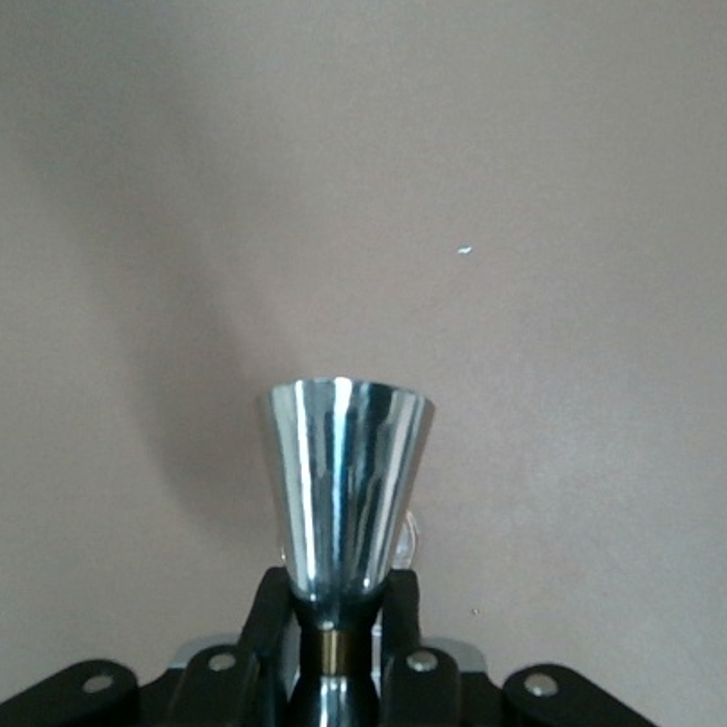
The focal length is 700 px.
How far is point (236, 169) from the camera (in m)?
0.30
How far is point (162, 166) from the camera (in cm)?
30.1
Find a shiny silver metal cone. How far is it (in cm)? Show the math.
Position in the image: (343, 438)
Opposite edges: (298, 598), (353, 379)
Size in pixels = √((353 − 298)² + (598 − 379)²) = 226 px
Physical size ≈ 4.7 cm
Depth = focal length × physical size / size in pixels = 700 × 4.7 / 226 = 14.6 cm
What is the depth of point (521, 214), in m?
0.31
